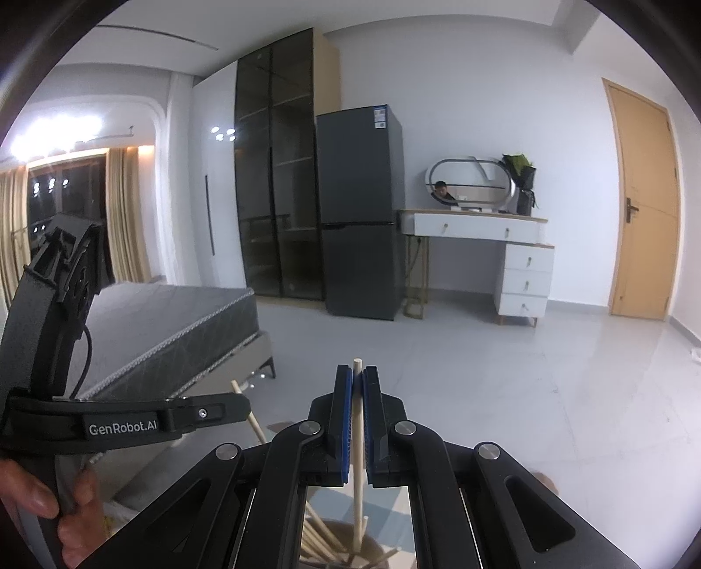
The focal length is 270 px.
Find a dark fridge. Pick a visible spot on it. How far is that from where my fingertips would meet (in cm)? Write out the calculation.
Where the fingertips would meet: at (359, 378), depth ≈ 12.9 cm
Dark fridge: at (359, 210), depth ≈ 157.9 cm
Forward = object depth - fingertip depth = 157.9 - 12.9 = 145.0 cm
Right of the fingertips ≈ 1.4 cm
Down from the fingertips ≈ -60.7 cm
Straight-line distance = √(forward² + right² + down²) = √(145.0² + 1.4² + (-60.7)²) = 157.2 cm
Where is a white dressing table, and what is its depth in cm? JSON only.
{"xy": [482, 230], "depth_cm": 141.9}
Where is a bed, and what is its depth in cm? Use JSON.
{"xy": [166, 324], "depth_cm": 80.4}
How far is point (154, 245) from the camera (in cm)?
313.3
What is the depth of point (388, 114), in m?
1.324
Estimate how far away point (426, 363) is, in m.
1.312
